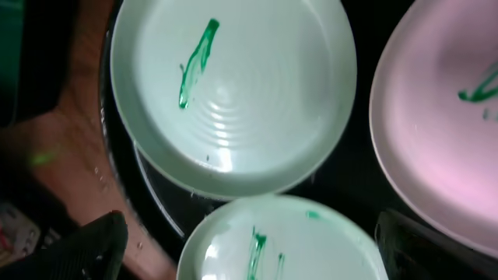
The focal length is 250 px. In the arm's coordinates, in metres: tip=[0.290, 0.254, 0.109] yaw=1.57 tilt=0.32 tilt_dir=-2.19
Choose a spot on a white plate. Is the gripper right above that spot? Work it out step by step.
White plate: pixel (439, 123)
Spot straight below the gripper: (284, 149)
Offset right in the image ≈ 0.103 m
Offset up in the image ≈ 0.026 m
Image right, in the arm's axes = (cos(yaw), sin(yaw)) = (cos(1.57), sin(1.57)) = (0.001, 1.000)
Image up, in the arm's axes = (-sin(yaw), cos(yaw)) = (-1.000, 0.001)
Move = offset right * image right + offset up * image up = 0.103 * (0.001, 1.000) + 0.026 * (-1.000, 0.001) = (-0.026, 0.103) m
Goal = tip + move = (0.290, 0.254) + (-0.026, 0.103) = (0.264, 0.357) m
Distance to move = sqrt((-0.026)^2 + 0.103^2) = 0.106 m
Lined up (within 0.02 m)? 0.106 >= 0.02, so no
